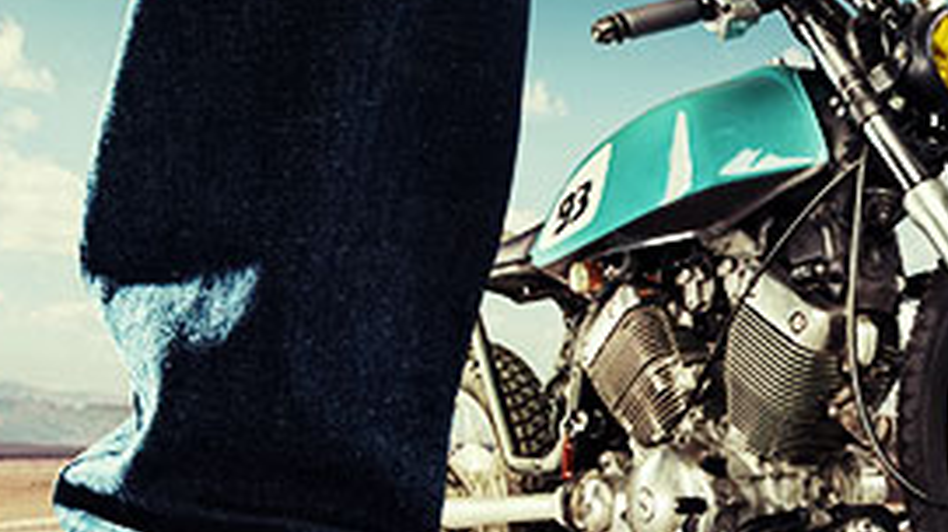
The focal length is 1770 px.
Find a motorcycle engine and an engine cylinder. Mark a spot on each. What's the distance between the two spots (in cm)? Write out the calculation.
Motorcycle engine: at (732, 435), depth ≈ 220.4 cm
Engine cylinder: at (781, 372), depth ≈ 211.8 cm
Offset across the image ≈ 9.1 cm
Depth offset = 220.4 - 211.8 = 8.6 cm
Straight-line distance = sqrt(offset across the image^2 + depth offset^2) = sqrt(9.1^2 + 8.6^2) = 12.5 cm
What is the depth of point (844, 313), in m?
2.084
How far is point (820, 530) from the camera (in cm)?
215.8
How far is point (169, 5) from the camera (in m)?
1.109
